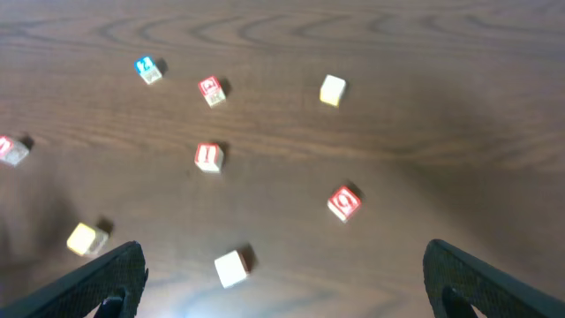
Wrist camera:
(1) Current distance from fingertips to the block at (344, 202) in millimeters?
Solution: ~289 mm
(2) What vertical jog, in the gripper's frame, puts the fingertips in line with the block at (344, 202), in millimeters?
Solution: 135 mm down
